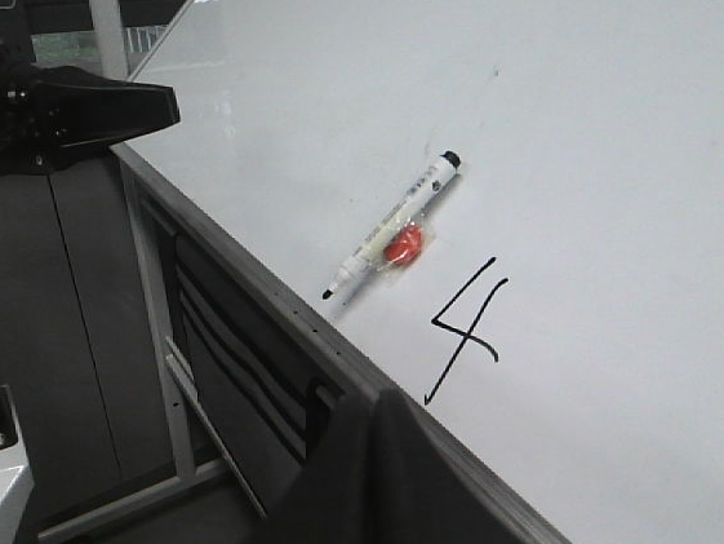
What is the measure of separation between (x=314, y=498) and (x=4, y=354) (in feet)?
3.889

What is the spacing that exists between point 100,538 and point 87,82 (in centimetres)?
125.2

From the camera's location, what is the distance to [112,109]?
0.355 m

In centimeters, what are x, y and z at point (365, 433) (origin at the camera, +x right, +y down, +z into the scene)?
(0.1, 2.4, 9.5)

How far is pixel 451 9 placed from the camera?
0.516 m

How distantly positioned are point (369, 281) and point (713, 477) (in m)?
0.240

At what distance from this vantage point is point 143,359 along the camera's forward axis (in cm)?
122.9

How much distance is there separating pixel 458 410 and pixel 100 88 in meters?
0.264

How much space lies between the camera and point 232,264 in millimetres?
542

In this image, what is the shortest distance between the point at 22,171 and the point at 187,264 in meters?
0.484

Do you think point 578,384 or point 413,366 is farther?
point 413,366

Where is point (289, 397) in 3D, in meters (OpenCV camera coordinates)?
(-0.069, 0.120, 0.609)

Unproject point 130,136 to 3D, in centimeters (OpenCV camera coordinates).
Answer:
(-13.1, -7.7, 36.3)

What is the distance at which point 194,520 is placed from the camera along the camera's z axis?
1372 millimetres

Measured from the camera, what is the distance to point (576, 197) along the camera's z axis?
36.1 cm

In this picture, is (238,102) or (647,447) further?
(238,102)

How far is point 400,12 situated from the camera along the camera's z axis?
0.562 m

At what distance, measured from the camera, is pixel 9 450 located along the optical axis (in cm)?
48.7

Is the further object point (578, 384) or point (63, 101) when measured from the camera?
point (63, 101)

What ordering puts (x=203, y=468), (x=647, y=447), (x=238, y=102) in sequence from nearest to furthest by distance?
(x=647, y=447) < (x=238, y=102) < (x=203, y=468)

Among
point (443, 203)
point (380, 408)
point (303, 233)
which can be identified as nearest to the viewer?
point (380, 408)

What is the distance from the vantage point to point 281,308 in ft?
1.557

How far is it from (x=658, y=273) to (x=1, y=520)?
46.2 cm
